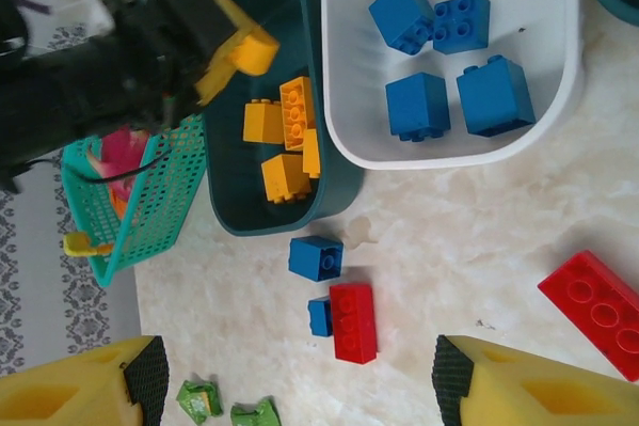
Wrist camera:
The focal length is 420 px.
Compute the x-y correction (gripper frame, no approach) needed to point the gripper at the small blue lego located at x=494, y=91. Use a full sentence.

In the plane at right angles to the fingers, the tool must move to align with the small blue lego located at x=494, y=91 by 0.12m to the right and 0.02m up.

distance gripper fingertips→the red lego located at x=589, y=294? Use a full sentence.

The red lego located at x=589, y=294 is located 0.21m from the end effector's fingertips.

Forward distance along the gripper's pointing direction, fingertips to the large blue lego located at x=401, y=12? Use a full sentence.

The fingertips would draw even with the large blue lego located at x=401, y=12 after a forward move of 0.26m.

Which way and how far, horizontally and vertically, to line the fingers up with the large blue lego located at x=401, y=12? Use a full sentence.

The lateral and vertical move bringing the gripper in line with the large blue lego located at x=401, y=12 is 0.07m to the right and 0.06m up.

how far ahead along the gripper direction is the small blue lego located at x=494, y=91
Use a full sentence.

The approach depth from the fingertips to the small blue lego located at x=494, y=91 is about 0.19m.

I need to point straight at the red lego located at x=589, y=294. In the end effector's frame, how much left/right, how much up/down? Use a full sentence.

To center the red lego located at x=589, y=294 on the tool axis, the gripper moves 0.16m to the right and 0.08m down.

